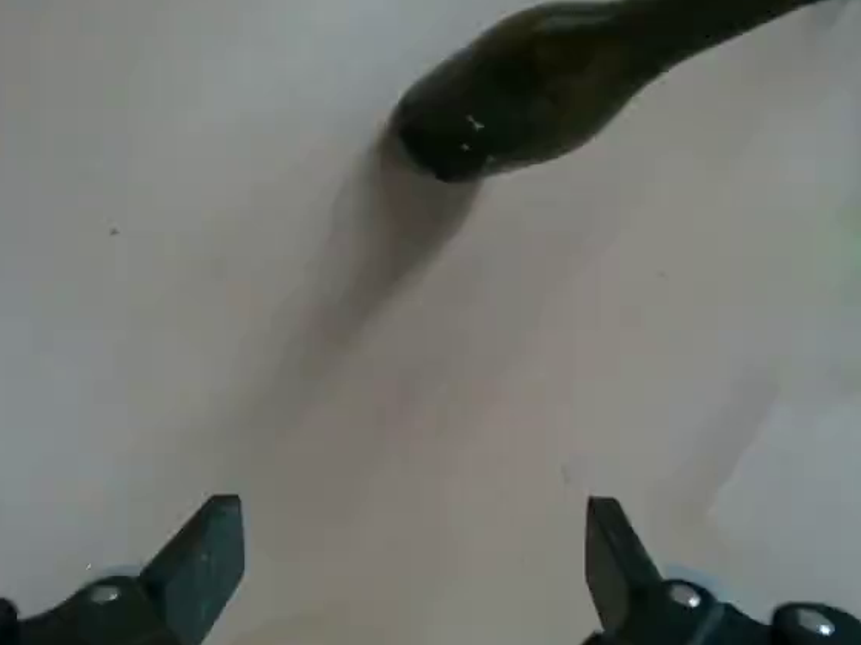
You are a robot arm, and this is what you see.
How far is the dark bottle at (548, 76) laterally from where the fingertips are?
right by 5.6cm

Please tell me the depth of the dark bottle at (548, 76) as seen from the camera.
31.0cm

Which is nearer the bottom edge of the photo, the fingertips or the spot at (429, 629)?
the spot at (429, 629)

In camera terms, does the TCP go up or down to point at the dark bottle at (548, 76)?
up

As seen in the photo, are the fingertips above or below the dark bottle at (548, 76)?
below

